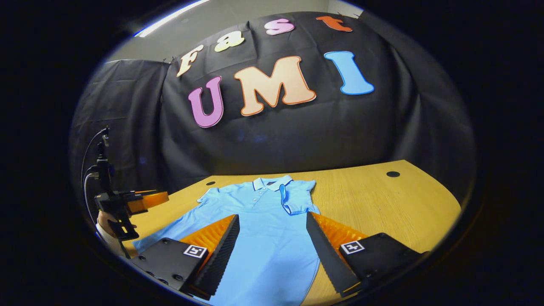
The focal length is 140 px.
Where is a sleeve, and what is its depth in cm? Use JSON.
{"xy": [297, 204], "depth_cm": 32.9}
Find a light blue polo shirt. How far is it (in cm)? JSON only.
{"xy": [278, 243], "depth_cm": 21.5}
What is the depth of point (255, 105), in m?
0.59
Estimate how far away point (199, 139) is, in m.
0.73
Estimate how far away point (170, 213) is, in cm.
34.1
